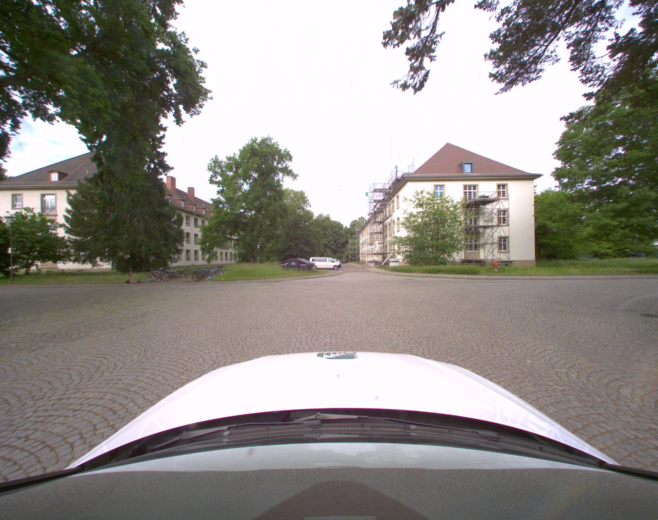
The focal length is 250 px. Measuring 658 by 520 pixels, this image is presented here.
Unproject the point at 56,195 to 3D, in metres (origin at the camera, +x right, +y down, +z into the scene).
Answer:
(-37.33, -8.37, 33.12)

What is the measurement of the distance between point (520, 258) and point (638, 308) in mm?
29091

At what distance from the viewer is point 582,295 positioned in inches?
384

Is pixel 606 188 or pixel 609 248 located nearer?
pixel 606 188

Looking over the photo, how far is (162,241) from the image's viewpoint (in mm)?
26521

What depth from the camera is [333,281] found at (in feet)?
52.5

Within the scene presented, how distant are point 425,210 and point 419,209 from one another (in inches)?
244

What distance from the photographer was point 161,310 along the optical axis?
26.2 feet

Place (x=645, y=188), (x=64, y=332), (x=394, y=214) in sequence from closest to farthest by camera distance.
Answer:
(x=64, y=332), (x=645, y=188), (x=394, y=214)

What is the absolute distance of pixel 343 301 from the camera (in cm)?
876

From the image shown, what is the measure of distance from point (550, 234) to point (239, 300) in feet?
156

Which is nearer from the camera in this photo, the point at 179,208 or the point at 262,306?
the point at 262,306

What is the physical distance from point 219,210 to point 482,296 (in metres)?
37.6

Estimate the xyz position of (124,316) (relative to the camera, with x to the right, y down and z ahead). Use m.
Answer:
(-6.28, 1.72, 7.39)

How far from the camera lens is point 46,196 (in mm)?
33972

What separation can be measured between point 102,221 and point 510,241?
150 ft

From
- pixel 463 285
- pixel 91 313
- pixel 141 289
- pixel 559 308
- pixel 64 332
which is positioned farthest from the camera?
pixel 141 289

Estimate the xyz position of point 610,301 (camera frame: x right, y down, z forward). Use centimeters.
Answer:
(955, 145, 851)

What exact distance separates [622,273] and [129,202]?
42.2m

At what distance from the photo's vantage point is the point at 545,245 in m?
40.2

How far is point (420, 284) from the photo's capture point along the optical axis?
46.0ft

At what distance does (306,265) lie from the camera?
84.4ft

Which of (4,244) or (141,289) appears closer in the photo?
(141,289)
